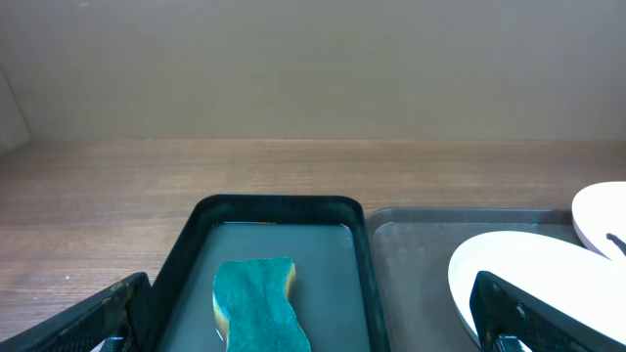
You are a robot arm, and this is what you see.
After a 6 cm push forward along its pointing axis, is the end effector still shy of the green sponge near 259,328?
Yes
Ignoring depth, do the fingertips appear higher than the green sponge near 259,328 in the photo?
Yes
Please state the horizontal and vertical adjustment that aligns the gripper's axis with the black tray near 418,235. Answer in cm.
right: 12, then down: 15
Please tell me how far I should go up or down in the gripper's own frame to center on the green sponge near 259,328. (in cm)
down: 13
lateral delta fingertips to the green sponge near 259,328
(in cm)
left: 4
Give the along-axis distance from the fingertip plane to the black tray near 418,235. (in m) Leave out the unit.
0.23
